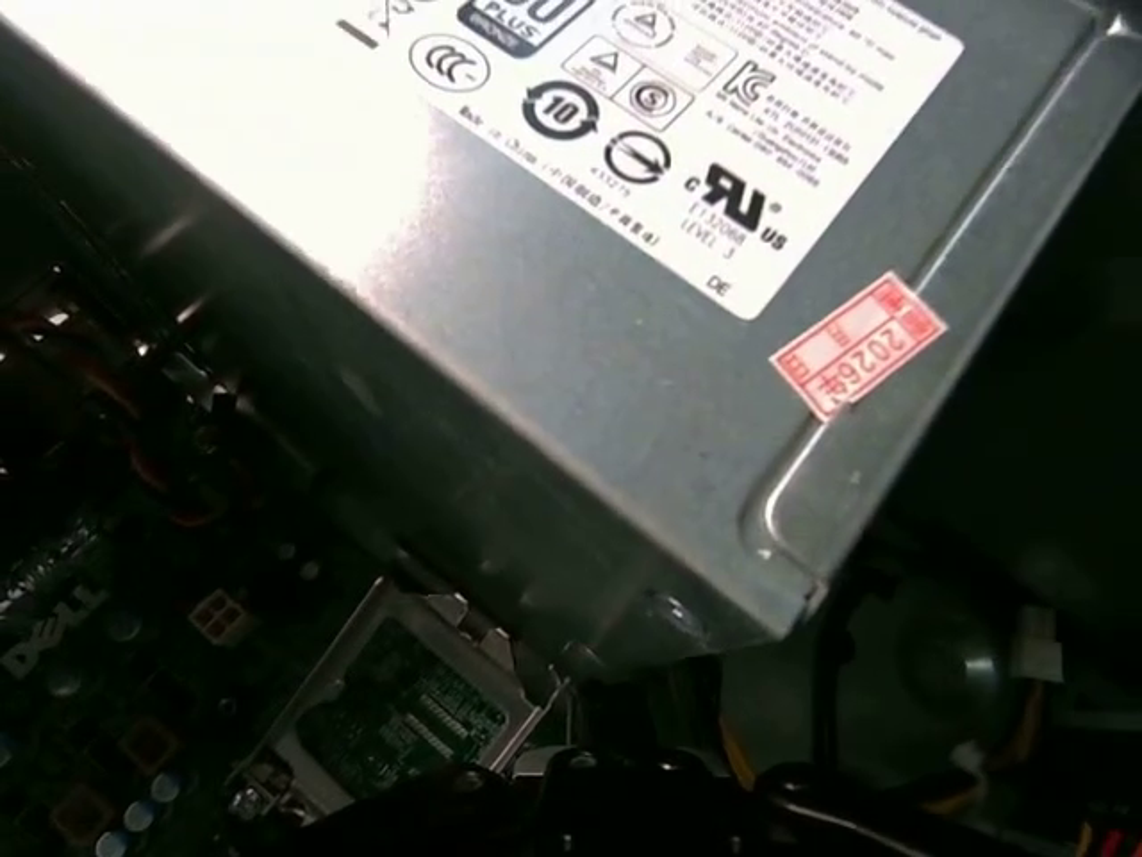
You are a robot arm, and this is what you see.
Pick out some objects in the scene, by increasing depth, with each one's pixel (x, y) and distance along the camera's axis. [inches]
silver metal power supply: [525, 279], 2.2 in
white cable connector: [1037, 654], 7.5 in

